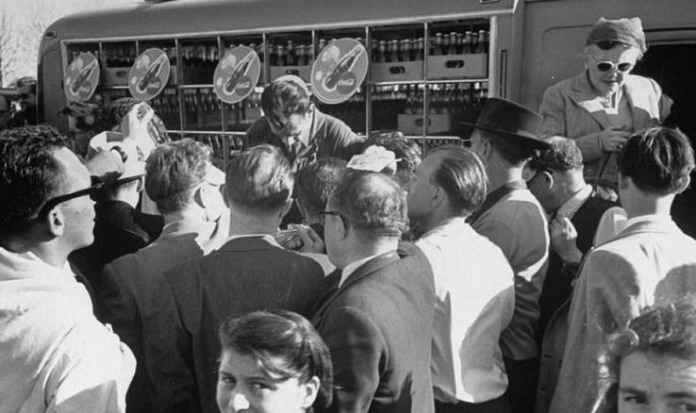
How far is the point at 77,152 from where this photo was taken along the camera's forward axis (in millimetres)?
7244

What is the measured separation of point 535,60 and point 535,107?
14.9 inches

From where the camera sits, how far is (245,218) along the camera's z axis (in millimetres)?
2421

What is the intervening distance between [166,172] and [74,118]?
5.86 m

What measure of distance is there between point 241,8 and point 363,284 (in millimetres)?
5702

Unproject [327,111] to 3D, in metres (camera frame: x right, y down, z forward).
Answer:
(-0.20, -0.94, 6.98)

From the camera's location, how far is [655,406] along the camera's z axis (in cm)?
150

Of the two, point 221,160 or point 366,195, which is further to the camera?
point 221,160

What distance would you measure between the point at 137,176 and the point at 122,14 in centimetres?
563

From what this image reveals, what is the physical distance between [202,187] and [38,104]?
293 inches

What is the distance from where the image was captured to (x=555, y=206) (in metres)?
3.49

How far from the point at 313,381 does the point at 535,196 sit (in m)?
1.94

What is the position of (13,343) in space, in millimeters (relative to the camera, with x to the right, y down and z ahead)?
(-761, 312, 1567)

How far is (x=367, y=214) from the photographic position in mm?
2196

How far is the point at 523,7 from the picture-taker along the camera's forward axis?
565 cm

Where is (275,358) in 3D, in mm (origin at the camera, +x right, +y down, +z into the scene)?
(-181, 381, 1749)

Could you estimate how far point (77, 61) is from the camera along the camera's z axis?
858 centimetres

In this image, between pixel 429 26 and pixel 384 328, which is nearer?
pixel 384 328

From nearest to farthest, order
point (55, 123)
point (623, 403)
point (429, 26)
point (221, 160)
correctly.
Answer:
point (623, 403), point (429, 26), point (221, 160), point (55, 123)

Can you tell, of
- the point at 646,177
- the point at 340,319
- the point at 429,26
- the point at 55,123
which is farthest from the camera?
the point at 55,123

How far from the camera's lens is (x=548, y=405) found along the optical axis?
2721mm

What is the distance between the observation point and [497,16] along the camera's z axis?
18.6 ft

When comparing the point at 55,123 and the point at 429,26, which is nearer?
the point at 429,26
